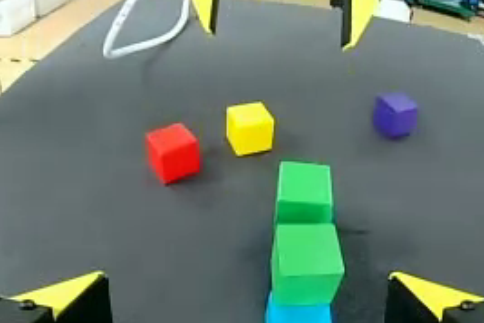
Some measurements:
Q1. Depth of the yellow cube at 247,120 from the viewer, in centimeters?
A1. 30.6cm

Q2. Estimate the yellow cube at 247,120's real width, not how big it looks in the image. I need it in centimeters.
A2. 3.7cm

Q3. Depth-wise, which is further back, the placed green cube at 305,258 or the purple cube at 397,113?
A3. the purple cube

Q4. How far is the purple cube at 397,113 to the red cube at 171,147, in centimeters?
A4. 20.3cm

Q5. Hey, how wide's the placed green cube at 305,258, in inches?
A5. 1.3in

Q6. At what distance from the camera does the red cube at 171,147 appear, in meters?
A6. 0.271m

